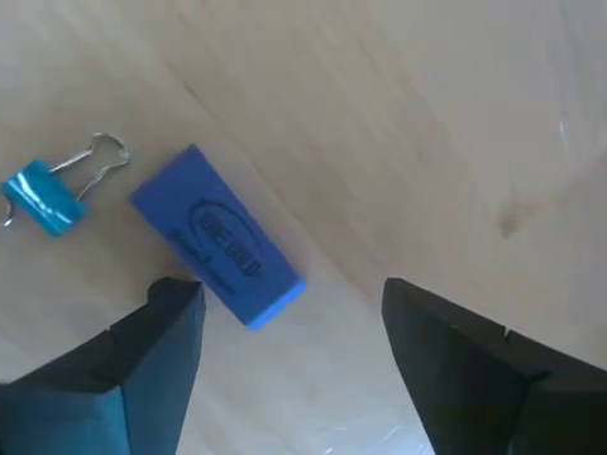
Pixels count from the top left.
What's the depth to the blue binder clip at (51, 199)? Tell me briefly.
I'd say 77 millimetres.
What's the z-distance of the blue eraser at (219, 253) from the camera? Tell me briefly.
Its depth is about 91 millimetres.
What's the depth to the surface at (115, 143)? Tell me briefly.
That's 81 millimetres.
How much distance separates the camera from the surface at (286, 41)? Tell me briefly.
Roughly 88 millimetres.
